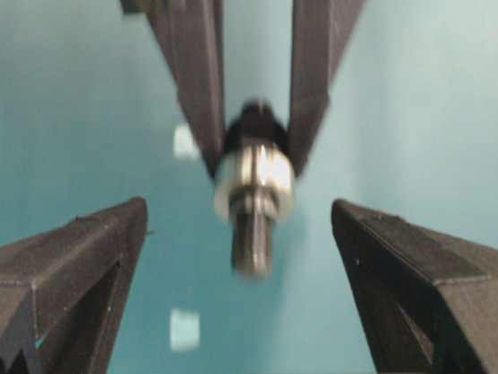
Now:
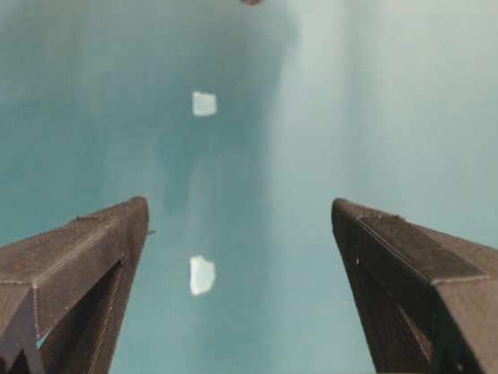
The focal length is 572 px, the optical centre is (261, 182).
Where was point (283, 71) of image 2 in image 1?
[290, 302]
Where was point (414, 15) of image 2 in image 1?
[458, 217]
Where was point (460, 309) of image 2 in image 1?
on the gripper
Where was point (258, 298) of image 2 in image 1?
out of view
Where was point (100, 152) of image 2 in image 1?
out of view
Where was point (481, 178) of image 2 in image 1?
out of view
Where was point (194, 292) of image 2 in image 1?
out of view
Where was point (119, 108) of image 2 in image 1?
hidden
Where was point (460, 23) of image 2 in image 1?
out of view
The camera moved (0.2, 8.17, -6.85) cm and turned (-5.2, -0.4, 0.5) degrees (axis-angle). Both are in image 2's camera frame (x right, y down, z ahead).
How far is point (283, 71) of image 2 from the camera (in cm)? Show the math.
Match in image 1: (290, 302)
Lens distortion: small
Without the rotation = (290, 302) rotated by (5.2, 0.4, -0.5) degrees = (294, 248)
Disparity in y = 248 - 71 = 177 px
Pixels from centre = 248 - 182 = 66 px
Depth = (focal length * move down - pixels from centre * move ahead) / disparity = (572 * 8.17 - 66 * (-6.85)) / 177 = (4673.24 - (-452.1)) / 177 = 5125.34 / 177 = 29.0 cm
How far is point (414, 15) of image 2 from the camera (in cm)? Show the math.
Match in image 1: (458, 217)
Lens distortion: small
Without the rotation = (458, 217) rotated by (5.2, 0.4, -0.5) degrees = (462, 163)
Disparity in y = 163 - 15 = 148 px
Pixels from centre = 163 - 182 = -19 px
Depth = (focal length * move down - pixels from centre * move ahead) / disparity = (572 * 8.17 - (-19) * (-6.85)) / 148 = (4673.24 - 130.15) / 148 = 4543.09 / 148 = 30.7 cm
